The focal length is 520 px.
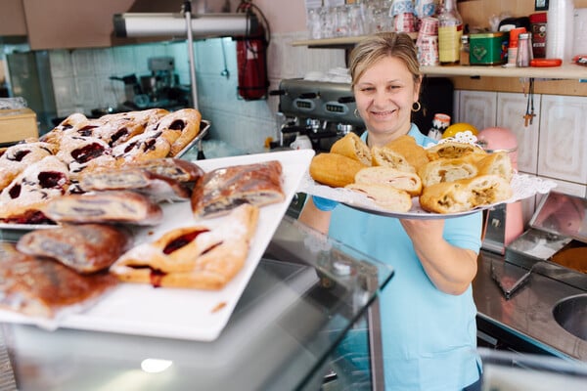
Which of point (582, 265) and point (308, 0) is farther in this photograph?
point (308, 0)

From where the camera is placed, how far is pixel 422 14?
187 centimetres

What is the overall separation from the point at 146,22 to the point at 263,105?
1019mm

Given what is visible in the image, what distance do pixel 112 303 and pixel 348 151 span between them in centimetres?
54

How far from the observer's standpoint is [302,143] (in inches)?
90.1

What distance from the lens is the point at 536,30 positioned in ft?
5.34

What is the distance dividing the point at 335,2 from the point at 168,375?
235 centimetres

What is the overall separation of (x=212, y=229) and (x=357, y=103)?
2.80ft

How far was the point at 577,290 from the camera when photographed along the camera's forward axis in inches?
60.1

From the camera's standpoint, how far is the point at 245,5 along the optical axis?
328cm

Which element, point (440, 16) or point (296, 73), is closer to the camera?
point (440, 16)

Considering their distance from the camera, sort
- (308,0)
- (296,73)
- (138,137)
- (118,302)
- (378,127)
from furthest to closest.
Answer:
(296,73) → (308,0) → (378,127) → (138,137) → (118,302)

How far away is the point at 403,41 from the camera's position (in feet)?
4.22

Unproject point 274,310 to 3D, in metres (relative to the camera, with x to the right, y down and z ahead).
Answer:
(-0.02, 0.13, 0.57)

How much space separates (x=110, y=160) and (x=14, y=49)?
390cm

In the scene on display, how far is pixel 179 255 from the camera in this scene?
52 cm

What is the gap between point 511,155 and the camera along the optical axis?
1744 millimetres

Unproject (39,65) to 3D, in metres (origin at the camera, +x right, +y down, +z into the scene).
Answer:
(-2.08, -1.07, 4.25)

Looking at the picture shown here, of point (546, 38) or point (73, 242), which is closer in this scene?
point (73, 242)

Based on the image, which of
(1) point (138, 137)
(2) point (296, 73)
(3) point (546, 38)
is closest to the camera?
(1) point (138, 137)

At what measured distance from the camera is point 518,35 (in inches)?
62.7

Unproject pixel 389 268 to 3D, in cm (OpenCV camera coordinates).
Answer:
(11, 8, 58)

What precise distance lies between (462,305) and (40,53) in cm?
418
